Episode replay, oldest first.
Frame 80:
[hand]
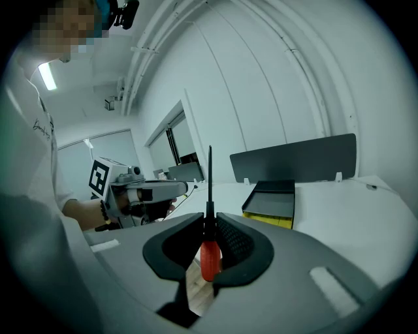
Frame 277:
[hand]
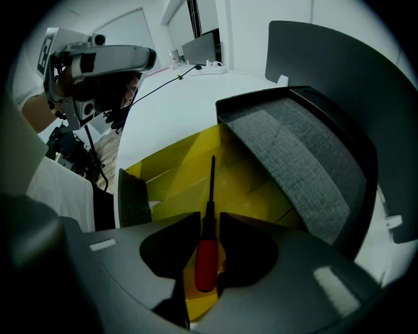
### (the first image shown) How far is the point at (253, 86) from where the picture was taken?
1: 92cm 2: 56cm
2

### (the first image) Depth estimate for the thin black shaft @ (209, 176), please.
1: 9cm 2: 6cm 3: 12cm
3

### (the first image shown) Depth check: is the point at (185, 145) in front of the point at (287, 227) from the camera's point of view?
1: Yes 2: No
2

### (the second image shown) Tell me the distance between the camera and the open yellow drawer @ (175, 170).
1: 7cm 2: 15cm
2

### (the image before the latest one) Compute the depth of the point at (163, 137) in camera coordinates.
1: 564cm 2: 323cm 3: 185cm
3

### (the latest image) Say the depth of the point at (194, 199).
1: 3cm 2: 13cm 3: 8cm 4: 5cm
2

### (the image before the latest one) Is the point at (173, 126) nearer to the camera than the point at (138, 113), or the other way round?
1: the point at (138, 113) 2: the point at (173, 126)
2

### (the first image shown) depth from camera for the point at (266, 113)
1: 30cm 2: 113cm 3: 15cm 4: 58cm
4

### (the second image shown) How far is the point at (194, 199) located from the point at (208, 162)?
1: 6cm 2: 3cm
1

